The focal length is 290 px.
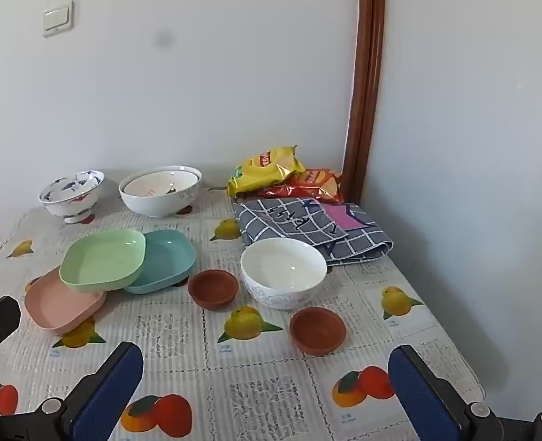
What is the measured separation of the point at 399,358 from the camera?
91 mm

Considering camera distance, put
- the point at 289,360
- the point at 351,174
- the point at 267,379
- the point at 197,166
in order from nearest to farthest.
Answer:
the point at 267,379, the point at 289,360, the point at 197,166, the point at 351,174

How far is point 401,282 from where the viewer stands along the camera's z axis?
0.464 metres

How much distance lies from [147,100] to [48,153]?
0.316 meters

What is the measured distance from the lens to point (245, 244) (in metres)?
0.519

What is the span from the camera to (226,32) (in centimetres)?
60.7

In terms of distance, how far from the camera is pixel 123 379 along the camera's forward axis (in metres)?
0.076

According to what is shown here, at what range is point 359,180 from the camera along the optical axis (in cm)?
83.0

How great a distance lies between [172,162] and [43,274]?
0.432 meters

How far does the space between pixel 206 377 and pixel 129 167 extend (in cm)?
60.5

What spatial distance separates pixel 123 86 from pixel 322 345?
713 mm

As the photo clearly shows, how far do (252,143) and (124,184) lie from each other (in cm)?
34.6

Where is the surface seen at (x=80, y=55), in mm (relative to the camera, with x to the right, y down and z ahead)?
(-468, -441, 525)

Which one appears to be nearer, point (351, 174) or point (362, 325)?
point (362, 325)

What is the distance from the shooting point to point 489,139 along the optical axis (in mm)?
394

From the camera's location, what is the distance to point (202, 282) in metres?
0.406

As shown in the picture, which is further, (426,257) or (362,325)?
(426,257)

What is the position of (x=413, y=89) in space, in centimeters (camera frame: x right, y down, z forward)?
(32.7, -31.7, 57.1)

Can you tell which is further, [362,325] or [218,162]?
[218,162]

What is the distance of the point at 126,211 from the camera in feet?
2.065

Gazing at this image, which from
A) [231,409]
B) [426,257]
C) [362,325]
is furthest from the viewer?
[426,257]

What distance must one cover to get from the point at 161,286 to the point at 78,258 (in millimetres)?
162

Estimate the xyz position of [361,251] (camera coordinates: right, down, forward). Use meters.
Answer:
(0.157, 0.052, 0.484)
